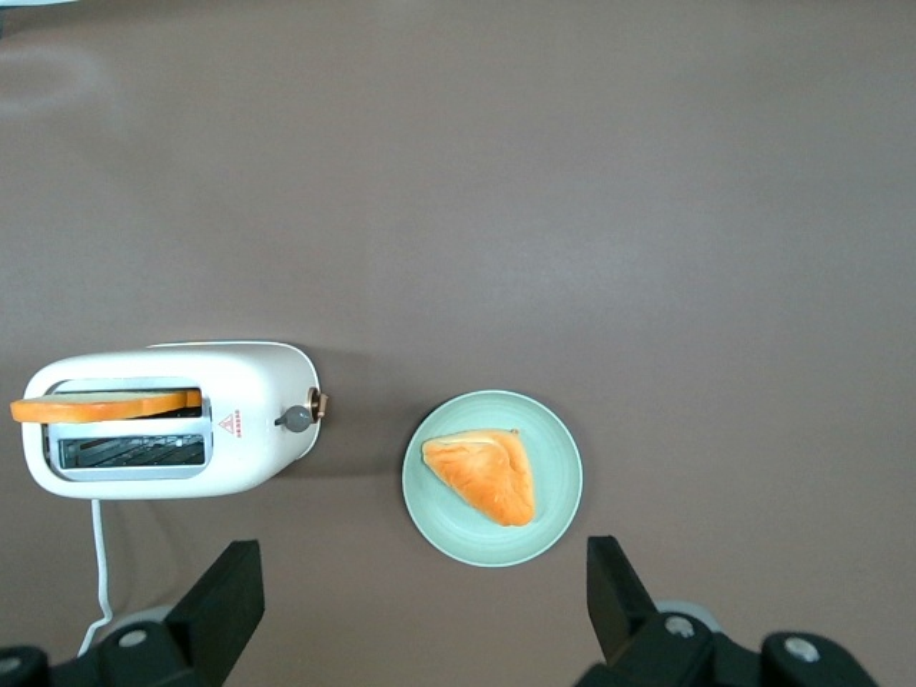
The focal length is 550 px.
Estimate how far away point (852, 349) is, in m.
0.63
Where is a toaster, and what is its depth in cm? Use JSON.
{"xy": [246, 418], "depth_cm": 47.1}
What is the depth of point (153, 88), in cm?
62.1
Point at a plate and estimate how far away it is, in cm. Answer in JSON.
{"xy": [463, 533], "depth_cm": 63.0}
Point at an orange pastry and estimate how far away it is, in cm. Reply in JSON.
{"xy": [481, 464], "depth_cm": 59.3}
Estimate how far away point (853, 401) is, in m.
0.63
